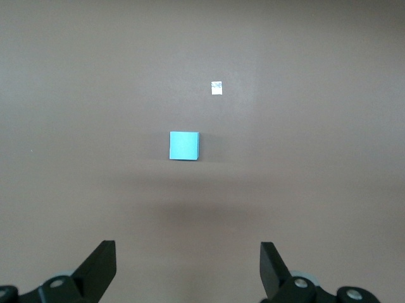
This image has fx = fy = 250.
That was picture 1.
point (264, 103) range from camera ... 57.6cm
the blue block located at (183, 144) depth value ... 54.3cm
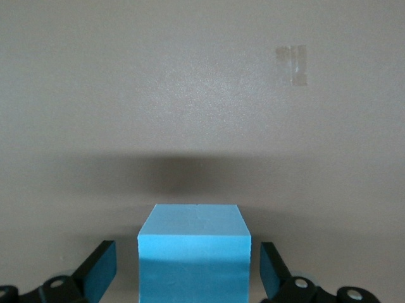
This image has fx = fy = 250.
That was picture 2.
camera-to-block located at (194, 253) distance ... 13.1cm
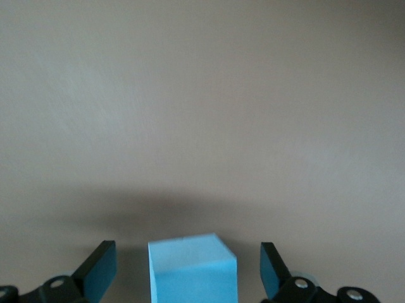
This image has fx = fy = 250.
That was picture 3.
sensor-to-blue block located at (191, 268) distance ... 15.6cm
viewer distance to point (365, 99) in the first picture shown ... 57.1cm
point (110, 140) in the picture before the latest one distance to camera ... 17.9cm
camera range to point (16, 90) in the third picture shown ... 19.0cm
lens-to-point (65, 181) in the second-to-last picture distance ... 18.1cm
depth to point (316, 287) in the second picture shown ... 10.3cm
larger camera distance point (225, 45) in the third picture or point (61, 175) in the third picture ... point (225, 45) in the third picture
